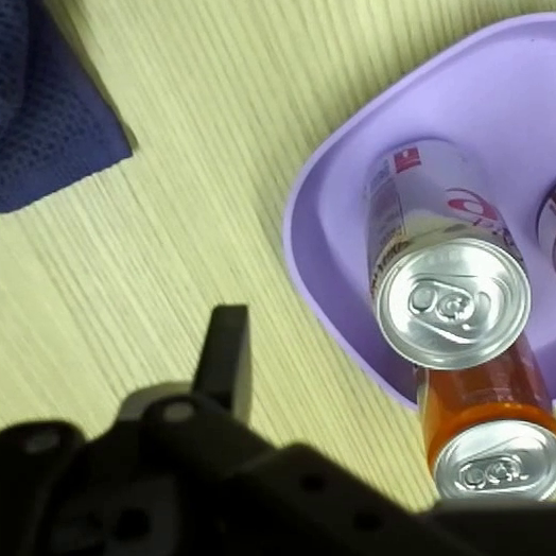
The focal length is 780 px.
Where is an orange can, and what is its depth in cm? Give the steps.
Location: (498, 452)
Edge pixels: (426, 447), (553, 412)
Size in the image = sqrt((553 - 426)**2 + (447 - 412)**2) = 132 px
True size ~ 5.0 cm
Depth = focal length * true size / size in the image = 780 * 5.0 / 132 = 29.5 cm
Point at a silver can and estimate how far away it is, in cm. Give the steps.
Location: (450, 291)
Edge pixels: (370, 275), (510, 235)
Size in the image = sqrt((510 - 370)**2 + (275 - 235)**2) = 146 px
True size ~ 5.0 cm
Depth = focal length * true size / size in the image = 780 * 5.0 / 146 = 26.7 cm
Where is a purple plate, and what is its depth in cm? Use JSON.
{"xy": [549, 94], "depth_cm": 34.2}
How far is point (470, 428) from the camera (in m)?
0.29
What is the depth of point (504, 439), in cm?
29.6
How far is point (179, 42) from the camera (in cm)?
33.5
